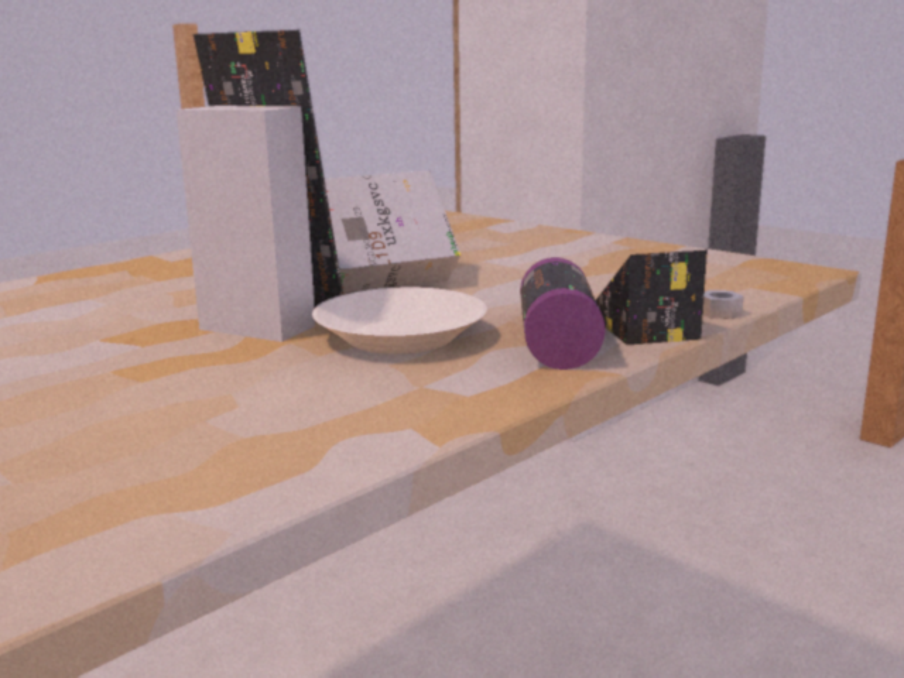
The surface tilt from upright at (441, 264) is 45 degrees.
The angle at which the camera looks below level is 18 degrees.
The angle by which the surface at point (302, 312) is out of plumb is 0 degrees.
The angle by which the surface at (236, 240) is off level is 90 degrees.
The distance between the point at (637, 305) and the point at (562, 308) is 87 mm.
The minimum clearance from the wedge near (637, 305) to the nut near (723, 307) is 32 mm.
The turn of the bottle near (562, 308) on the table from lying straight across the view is 88 degrees.
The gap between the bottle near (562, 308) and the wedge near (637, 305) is 10 mm.
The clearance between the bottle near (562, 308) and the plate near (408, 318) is 28 mm.
